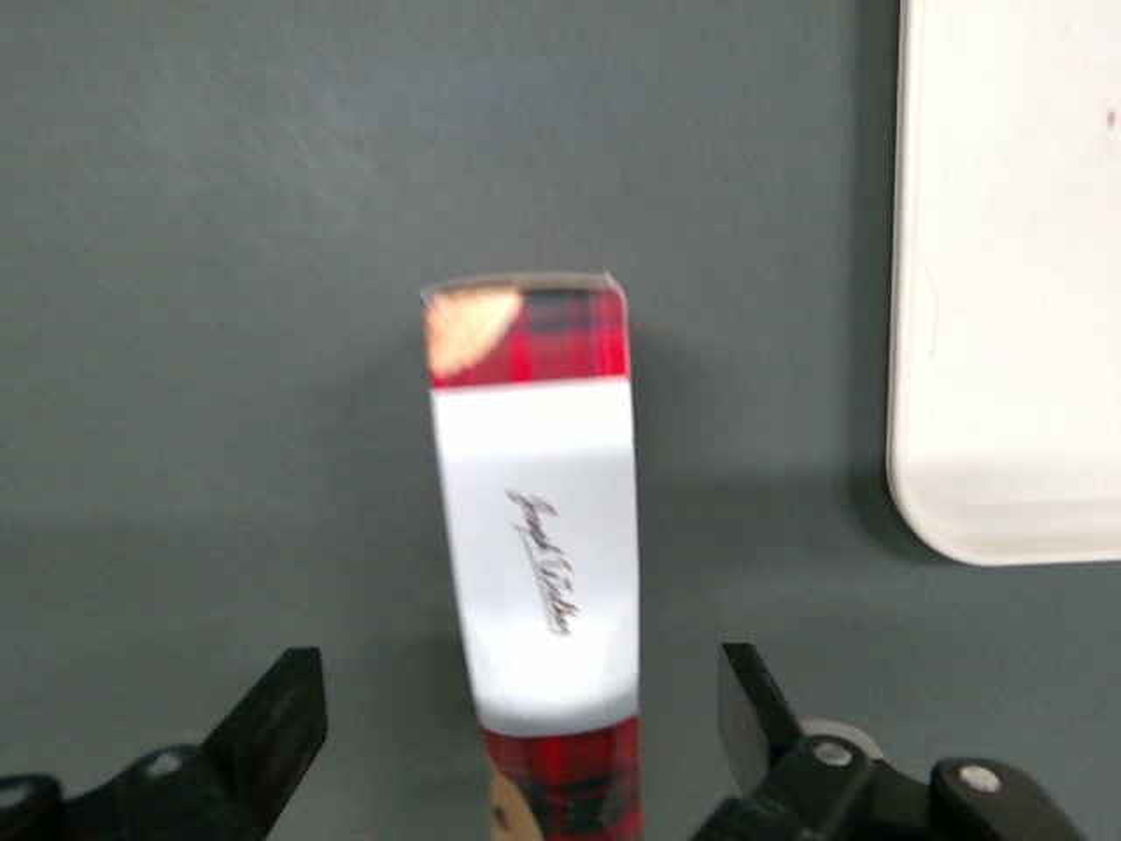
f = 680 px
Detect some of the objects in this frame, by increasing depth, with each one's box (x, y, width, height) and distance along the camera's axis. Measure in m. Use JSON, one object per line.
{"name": "red plaid cookie box", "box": [431, 280, 198, 109], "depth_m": 0.127}
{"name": "red plaid cookie box", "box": [485, 717, 156, 124], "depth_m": 0.144}
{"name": "white plastic tray", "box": [888, 0, 233, 566], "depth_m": 0.217}

